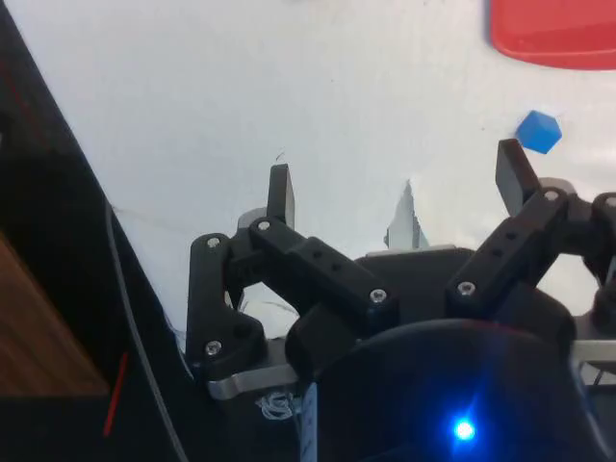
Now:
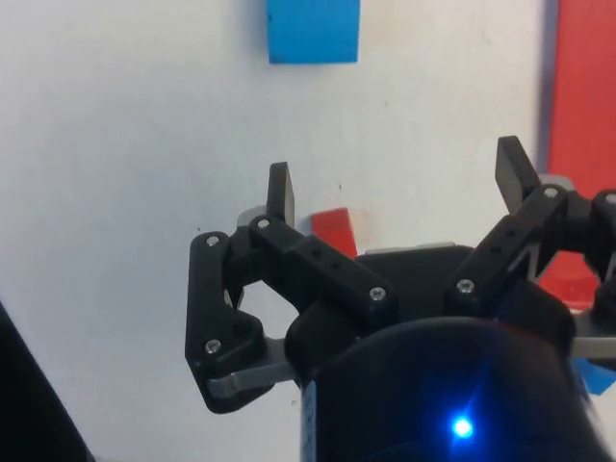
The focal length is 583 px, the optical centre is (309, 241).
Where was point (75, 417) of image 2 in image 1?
[95, 165]
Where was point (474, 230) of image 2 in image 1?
out of view
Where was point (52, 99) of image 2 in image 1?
out of view
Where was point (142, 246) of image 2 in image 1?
out of view
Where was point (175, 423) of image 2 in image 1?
[180, 176]
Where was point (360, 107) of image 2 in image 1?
out of view
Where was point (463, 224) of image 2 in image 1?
out of view
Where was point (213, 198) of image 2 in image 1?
out of view
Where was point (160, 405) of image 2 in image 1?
[166, 157]
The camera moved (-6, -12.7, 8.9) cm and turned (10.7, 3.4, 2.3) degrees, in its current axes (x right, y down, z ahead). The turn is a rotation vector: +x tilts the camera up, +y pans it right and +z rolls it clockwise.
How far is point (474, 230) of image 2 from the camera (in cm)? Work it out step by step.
Match in image 1: out of view, so can't triangulate
Depth by eye ≈ 46.7 cm
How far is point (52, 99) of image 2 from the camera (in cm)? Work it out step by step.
Match in image 1: out of view, so can't triangulate
Depth by eye ≈ 38.9 cm
